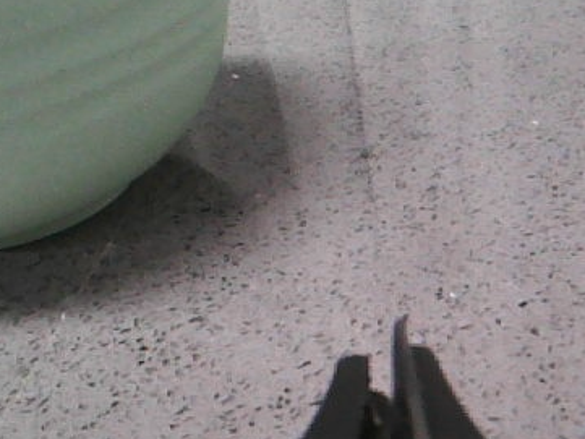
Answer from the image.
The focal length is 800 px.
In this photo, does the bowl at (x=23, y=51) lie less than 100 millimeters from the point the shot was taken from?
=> Nope
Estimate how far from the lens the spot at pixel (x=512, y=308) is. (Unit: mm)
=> The spot at pixel (x=512, y=308) sits about 220 millimeters away.
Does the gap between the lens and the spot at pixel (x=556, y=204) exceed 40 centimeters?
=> Nope
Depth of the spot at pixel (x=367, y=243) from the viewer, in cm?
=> Roughly 25.7 centimeters from the viewpoint.
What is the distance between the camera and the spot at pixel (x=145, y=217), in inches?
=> The spot at pixel (x=145, y=217) sits about 11.4 inches away.
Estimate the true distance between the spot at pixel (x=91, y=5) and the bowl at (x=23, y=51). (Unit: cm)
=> It's about 2.0 centimeters.
